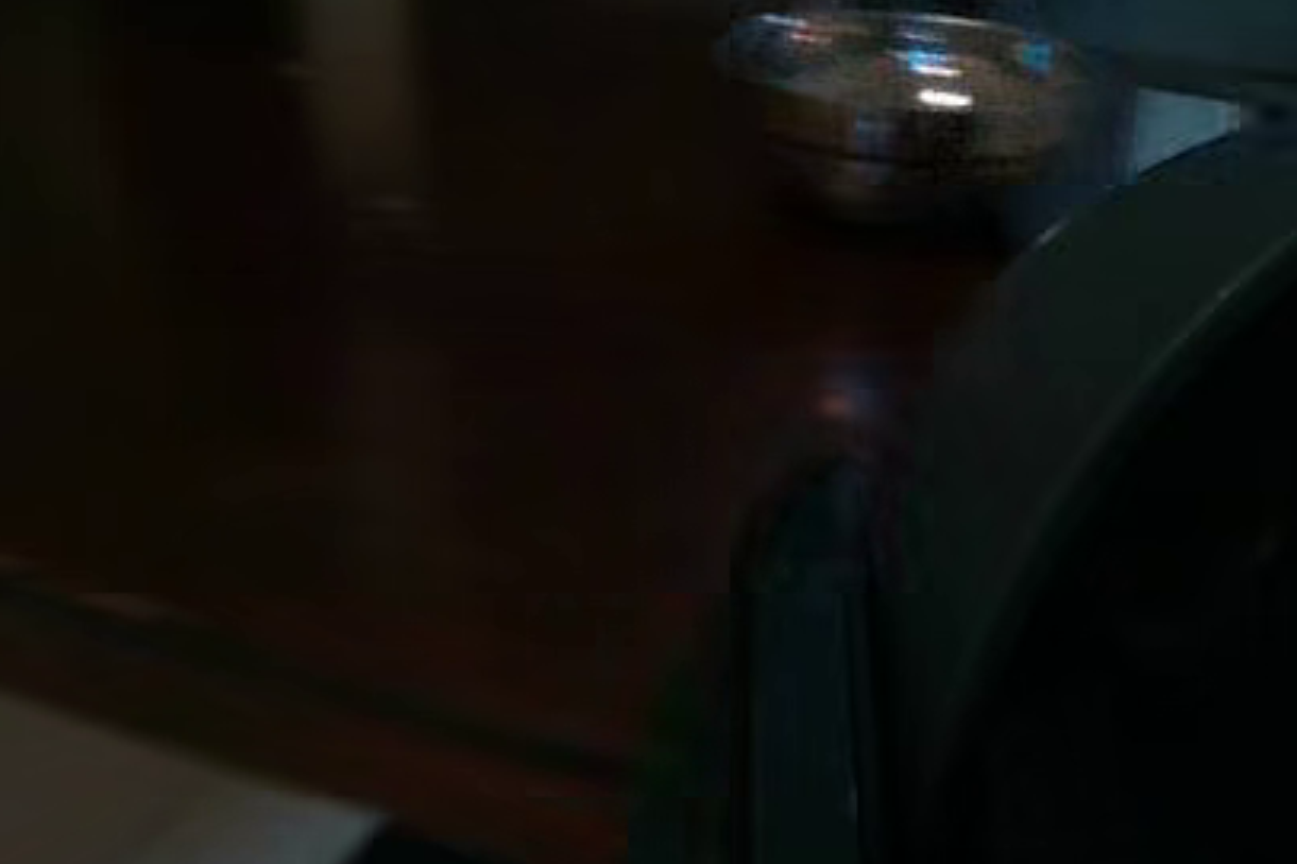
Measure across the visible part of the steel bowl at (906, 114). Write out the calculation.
Real size ≈ 12.4 cm
Endpoints: (763, 114), (1065, 114)
Size in the image = 1065 − 763 = 302 px
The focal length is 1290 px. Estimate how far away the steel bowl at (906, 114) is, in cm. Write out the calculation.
Distance = focal length × real size ÷ size in the image = 1290 × 12.4 ÷ 302 = 53.0 cm
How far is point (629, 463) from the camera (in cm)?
39.3
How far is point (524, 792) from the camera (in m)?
0.288
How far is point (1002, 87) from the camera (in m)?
0.584
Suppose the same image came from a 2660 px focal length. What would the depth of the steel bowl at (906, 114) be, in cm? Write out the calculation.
Distance = focal length × real size ÷ size in the image = 2660 × 12.4 ÷ 302 = 109.2 cm
